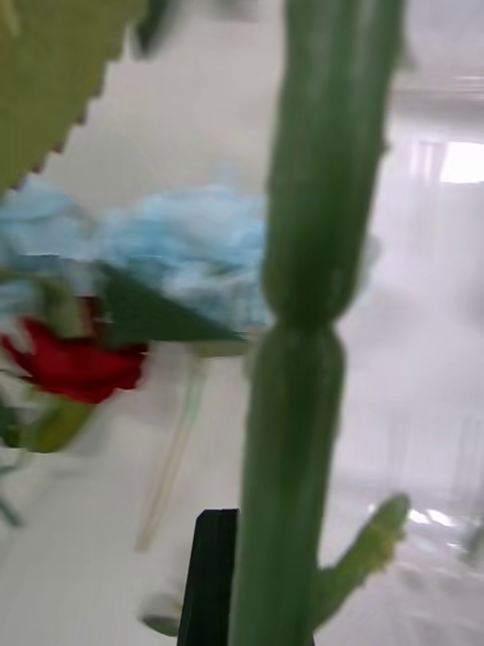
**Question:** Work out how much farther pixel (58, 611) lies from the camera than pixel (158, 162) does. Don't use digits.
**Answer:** Five centimetres

